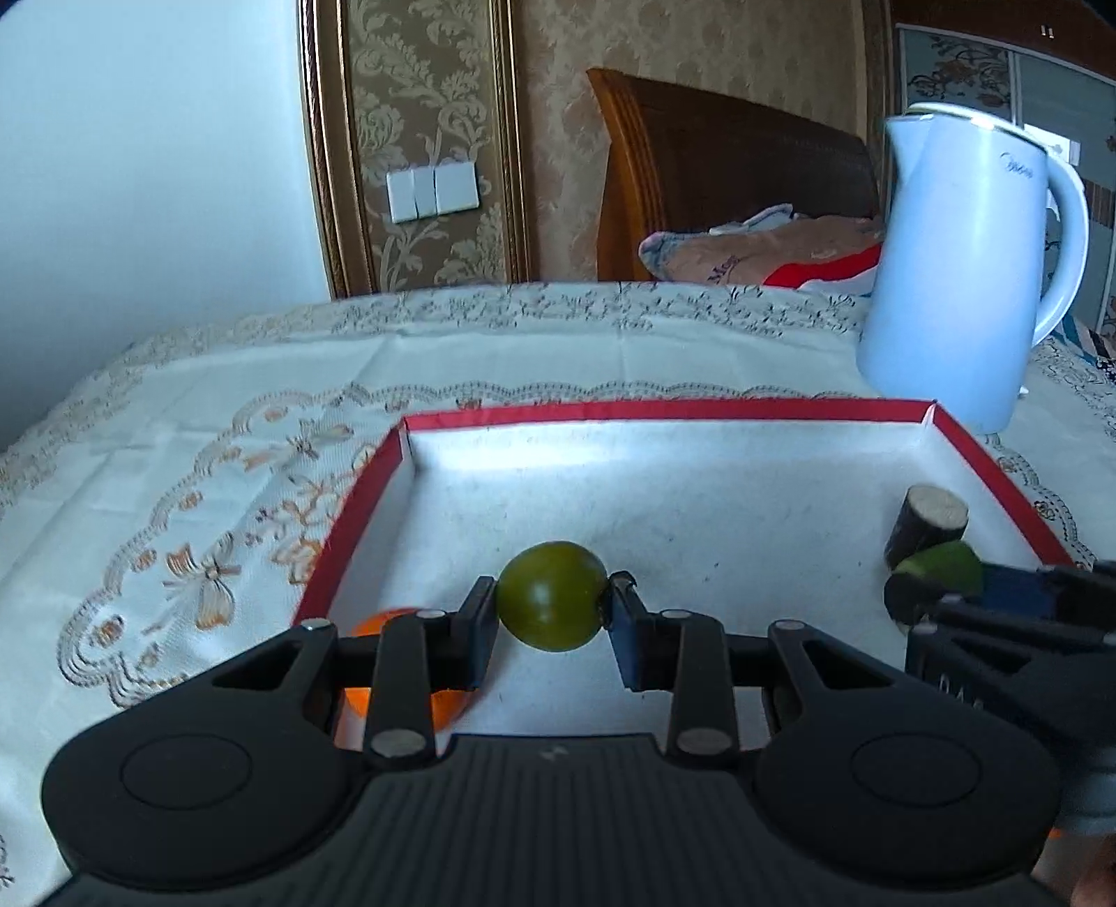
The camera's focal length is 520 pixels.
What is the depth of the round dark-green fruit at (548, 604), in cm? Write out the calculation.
Actual size ≈ 3.1 cm
Endpoints: (542, 649), (558, 541)
Apparent size = √((558 − 542)² + (649 − 541)²) = 109 px
Distance = focal length × actual size / apparent size = 520 × 3.1 / 109 = 14.8 cm
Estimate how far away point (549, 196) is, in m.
1.060
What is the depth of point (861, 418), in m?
0.265
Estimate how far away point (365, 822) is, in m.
0.044
